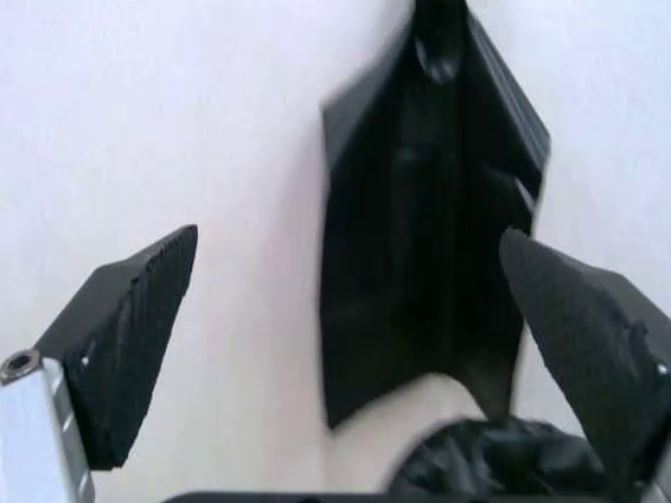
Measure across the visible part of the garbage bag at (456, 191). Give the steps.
Physical size ≈ 20.6 cm
Endpoints: (329, 189), (538, 193)
Size in the image = √((538 − 329)² + (193 − 189)²) = 209 px
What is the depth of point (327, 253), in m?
0.41
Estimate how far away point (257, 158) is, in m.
0.44
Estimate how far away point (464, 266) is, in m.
0.47
